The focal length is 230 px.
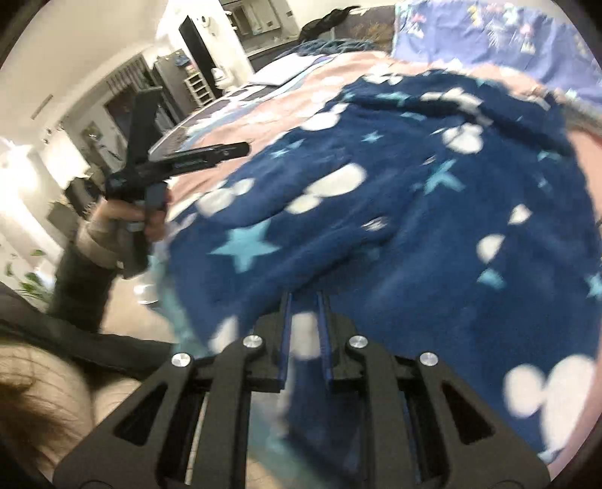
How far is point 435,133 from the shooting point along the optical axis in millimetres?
220

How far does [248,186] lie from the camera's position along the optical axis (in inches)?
10.52

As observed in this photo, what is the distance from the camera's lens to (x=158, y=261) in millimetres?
248

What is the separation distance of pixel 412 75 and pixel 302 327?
0.490 metres

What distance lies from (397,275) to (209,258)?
6.64 inches

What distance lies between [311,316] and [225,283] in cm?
8.0

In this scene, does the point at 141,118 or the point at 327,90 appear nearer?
the point at 141,118

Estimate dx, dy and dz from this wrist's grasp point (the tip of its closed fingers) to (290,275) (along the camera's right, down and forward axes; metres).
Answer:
(-0.009, -0.009, 0.040)

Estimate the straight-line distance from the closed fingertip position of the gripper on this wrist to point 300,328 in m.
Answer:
0.035

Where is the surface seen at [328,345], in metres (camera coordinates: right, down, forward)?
(0.010, 0.041, 0.081)

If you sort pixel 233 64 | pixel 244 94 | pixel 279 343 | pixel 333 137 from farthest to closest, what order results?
pixel 233 64 → pixel 244 94 → pixel 333 137 → pixel 279 343

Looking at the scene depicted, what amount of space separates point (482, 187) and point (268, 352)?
209 mm

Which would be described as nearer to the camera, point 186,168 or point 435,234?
point 435,234

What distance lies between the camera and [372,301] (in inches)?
5.65

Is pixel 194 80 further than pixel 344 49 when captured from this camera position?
Yes

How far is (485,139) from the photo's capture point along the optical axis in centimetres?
18.8

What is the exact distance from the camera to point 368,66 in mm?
667

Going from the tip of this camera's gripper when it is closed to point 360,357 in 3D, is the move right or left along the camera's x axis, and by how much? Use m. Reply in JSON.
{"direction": "right", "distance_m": 0.019}

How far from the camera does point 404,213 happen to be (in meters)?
0.174

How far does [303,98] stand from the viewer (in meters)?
0.610

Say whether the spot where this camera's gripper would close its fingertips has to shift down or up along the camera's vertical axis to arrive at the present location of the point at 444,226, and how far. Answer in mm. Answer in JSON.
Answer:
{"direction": "up", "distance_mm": 46}

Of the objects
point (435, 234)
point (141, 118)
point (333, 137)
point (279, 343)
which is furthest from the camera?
point (333, 137)

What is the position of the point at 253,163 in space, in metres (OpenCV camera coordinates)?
(-0.067, -0.106, 0.313)

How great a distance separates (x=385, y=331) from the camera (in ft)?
0.420

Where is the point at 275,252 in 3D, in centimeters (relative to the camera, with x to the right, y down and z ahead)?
(-2.1, 1.2, 19.1)

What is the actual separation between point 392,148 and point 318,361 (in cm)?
22.6

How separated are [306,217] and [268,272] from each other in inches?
2.39
